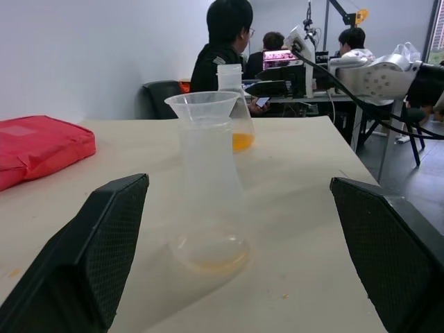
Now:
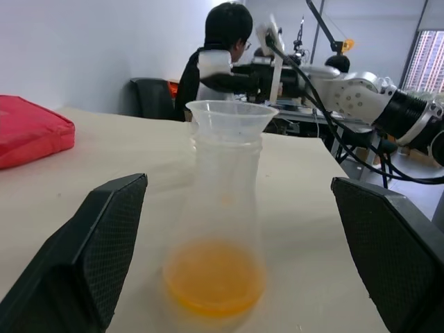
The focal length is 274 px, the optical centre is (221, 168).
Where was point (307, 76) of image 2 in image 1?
moved
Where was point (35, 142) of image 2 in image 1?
[62, 152]
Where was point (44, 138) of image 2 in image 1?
[69, 148]
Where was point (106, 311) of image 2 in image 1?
on the gripper
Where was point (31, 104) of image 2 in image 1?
[56, 120]
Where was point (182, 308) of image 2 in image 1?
[189, 272]
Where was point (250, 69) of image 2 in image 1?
moved
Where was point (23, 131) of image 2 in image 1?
[51, 144]
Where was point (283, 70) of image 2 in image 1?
moved
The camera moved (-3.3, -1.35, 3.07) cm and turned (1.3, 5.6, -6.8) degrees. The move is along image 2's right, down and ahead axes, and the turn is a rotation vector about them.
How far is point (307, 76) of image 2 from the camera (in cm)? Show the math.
In image 1: it moved, so can't triangulate
Estimated depth ~ 35.9 cm
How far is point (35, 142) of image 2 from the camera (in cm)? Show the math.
In image 1: (62, 152)
Lens distortion: small
Corrected for the turn = (62, 152) rotated by (-1.3, -5.6, 6.8) degrees = (27, 136)
Shift in x = 27 - 35 = -8 px, too small to triangulate
Estimated depth ~ 46.0 cm
